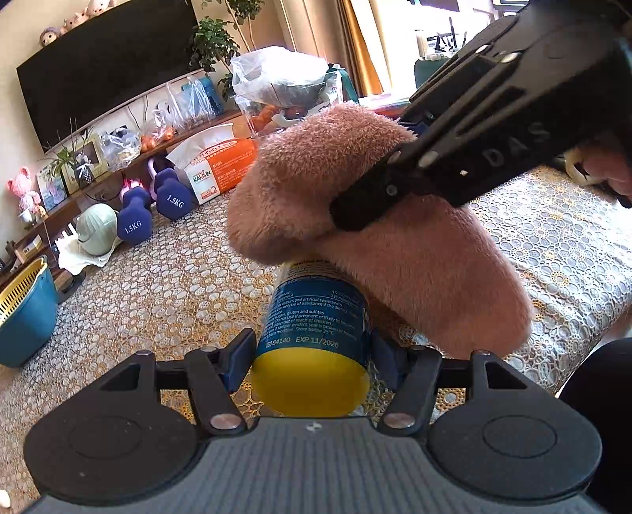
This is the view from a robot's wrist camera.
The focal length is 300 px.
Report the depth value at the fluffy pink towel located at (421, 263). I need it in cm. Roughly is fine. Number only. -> 14
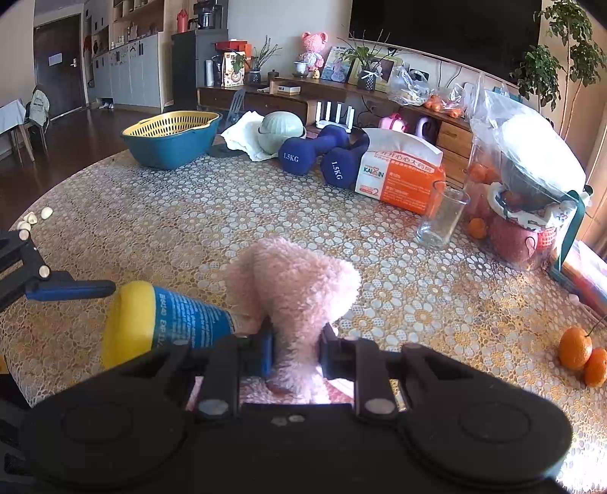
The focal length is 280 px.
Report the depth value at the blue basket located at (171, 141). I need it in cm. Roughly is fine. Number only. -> 41
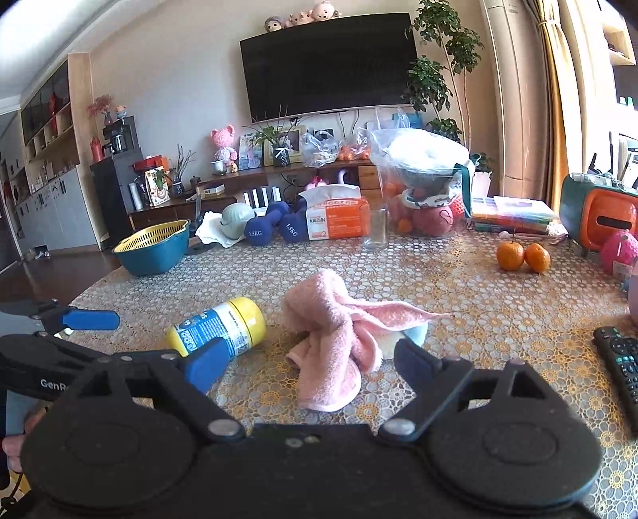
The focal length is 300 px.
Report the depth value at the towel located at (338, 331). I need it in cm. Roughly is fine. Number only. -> 27
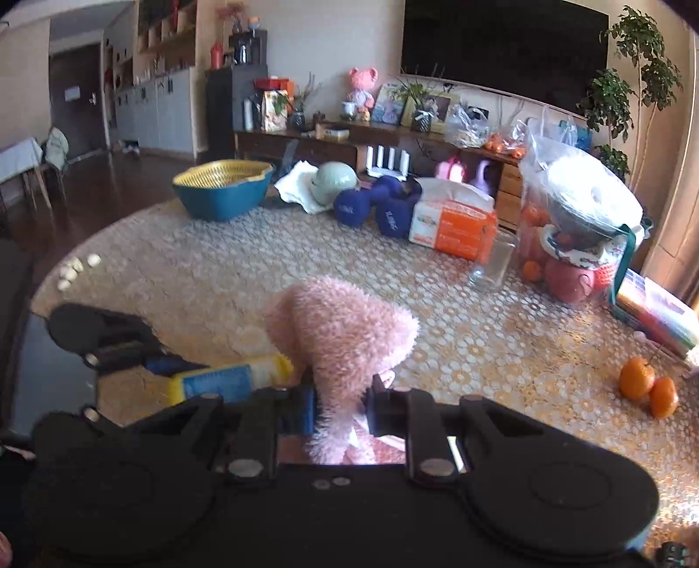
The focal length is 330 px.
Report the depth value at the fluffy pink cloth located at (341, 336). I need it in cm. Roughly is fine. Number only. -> 12
